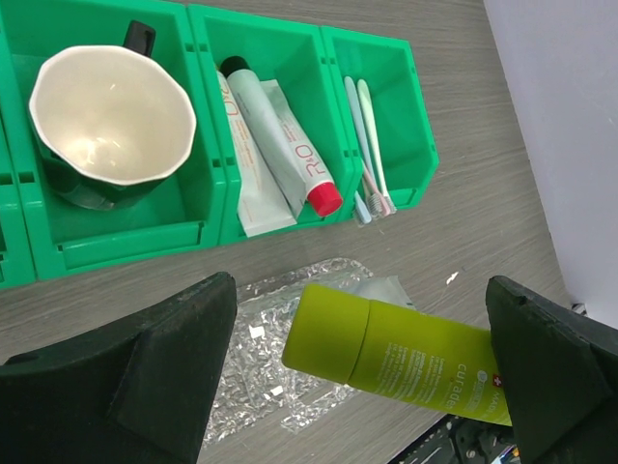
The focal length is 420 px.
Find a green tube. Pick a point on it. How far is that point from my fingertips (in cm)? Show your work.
Where the fingertips would meet: at (358, 284), depth ≈ 14.9 cm
Green tube: at (409, 357), depth ≈ 12.3 cm
Ahead = object depth − fingertip depth = 12.3 − 14.9 = -2.6 cm
Right of the fingertips ≈ 1.5 cm
Down from the fingertips ≈ 1.8 cm
Total distance = √(ahead² + right² + down²) = √((-2.6)² + 1.5² + 1.8²) = 3.5 cm
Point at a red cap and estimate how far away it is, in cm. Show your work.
Pixel: (324, 198)
Edge pixels: (317, 185), (332, 212)
Size in the image = √((332 − 317)² + (212 − 185)²) = 31 px
Actual size ≈ 2.9 cm
Depth = focal length × actual size / size in the image = 420 × 2.9 / 31 = 39.3 cm
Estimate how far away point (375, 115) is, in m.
0.506
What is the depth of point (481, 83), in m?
0.678
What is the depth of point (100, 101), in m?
0.263
